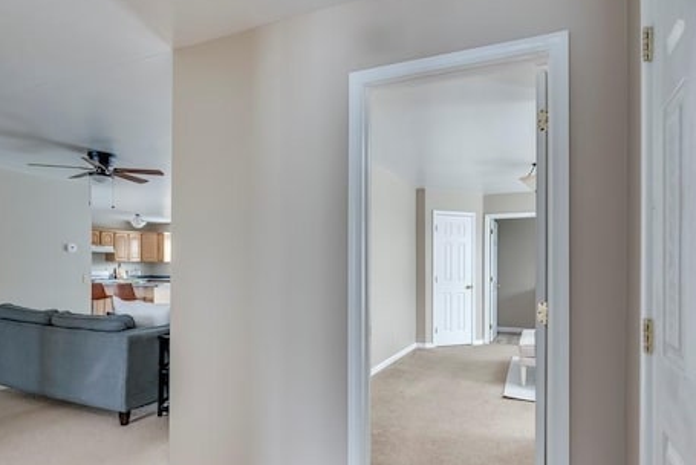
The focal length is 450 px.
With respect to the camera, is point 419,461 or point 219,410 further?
point 419,461

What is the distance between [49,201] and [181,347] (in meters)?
4.74

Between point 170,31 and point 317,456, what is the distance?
7.27 ft

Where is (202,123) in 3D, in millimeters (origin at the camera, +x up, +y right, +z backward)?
(570, -768, -2435)

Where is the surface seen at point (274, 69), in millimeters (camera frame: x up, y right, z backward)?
(785, -358, -2270)

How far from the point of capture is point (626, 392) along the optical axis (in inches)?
60.7

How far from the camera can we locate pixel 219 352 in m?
2.30

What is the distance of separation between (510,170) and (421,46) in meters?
4.01

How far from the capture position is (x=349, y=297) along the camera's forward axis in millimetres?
2019

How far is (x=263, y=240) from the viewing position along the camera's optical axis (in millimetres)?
2235

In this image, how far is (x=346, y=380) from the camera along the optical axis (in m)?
2.00

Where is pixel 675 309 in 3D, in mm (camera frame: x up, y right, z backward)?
(-180, 752, -1044)

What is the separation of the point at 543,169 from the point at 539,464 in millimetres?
1148

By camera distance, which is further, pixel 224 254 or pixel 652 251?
pixel 224 254

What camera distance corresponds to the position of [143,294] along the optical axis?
9.92m

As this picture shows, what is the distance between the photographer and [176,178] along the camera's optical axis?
249 cm

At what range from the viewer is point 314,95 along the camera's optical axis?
216 centimetres

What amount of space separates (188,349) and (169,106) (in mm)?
2077

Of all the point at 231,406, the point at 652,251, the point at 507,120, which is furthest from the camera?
the point at 507,120

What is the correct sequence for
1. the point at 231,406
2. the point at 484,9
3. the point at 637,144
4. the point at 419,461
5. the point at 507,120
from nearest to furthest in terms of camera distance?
the point at 637,144 → the point at 484,9 → the point at 231,406 → the point at 419,461 → the point at 507,120

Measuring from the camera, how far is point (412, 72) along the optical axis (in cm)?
196

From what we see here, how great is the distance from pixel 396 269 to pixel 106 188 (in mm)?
4623

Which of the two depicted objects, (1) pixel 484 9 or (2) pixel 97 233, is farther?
(2) pixel 97 233
